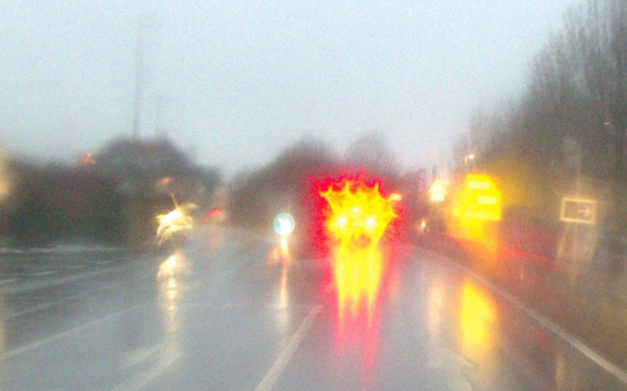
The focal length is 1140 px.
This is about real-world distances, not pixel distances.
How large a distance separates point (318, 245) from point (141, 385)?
28520 millimetres

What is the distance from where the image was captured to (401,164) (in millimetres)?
53528

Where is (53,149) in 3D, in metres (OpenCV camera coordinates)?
(-8.00, -1.35, 36.56)

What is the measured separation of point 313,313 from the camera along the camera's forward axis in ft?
110

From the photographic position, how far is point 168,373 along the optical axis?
11.0m

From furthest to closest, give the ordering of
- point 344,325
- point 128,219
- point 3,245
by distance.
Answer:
point 128,219, point 3,245, point 344,325

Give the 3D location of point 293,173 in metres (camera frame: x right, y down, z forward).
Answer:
(-0.55, -0.59, 33.51)

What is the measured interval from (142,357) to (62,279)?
29084mm

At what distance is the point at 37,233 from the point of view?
37.6 metres

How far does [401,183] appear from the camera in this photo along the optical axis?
6411cm

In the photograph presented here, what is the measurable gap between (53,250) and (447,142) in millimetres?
16783

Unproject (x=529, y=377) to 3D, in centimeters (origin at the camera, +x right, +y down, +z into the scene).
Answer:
(871, 702, 4532)

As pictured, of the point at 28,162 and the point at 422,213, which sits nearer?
the point at 28,162

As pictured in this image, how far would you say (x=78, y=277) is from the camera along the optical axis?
135 ft

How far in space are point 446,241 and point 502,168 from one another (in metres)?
7.89

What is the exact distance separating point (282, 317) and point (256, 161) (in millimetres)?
4374

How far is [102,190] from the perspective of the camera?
49.3m

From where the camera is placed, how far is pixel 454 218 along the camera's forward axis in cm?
4622

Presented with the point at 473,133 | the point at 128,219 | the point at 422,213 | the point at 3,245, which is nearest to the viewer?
the point at 3,245

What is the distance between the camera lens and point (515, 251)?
45.9m

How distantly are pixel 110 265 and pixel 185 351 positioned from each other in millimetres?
29942

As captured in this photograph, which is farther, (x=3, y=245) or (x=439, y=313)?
(x=439, y=313)
